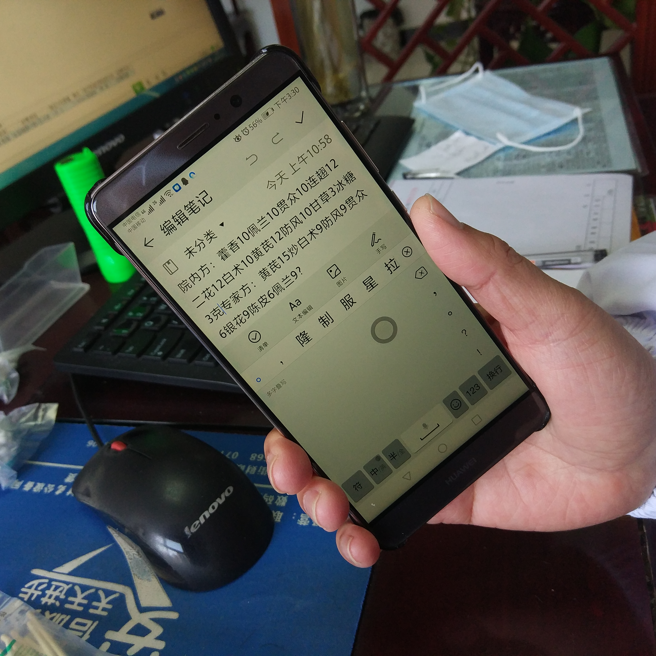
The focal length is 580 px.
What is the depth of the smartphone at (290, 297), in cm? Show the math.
Edge pixels: (179, 119), (473, 484)
Real size across the view ≈ 15.8 cm
Size in pixels = sqrt((473 - 179)^2 + (484 - 119)^2) = 469 px
Depth = focal length * real size / size in pixels = 580 * 15.8 / 469 = 19.5 cm
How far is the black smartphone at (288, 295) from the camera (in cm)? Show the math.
Edge pixels: (176, 122), (472, 482)
Real size across the view ≈ 15.7 cm
Size in pixels = sqrt((472 - 176)^2 + (482 - 122)^2) = 466 px
Depth = focal length * real size / size in pixels = 580 * 15.7 / 466 = 19.5 cm
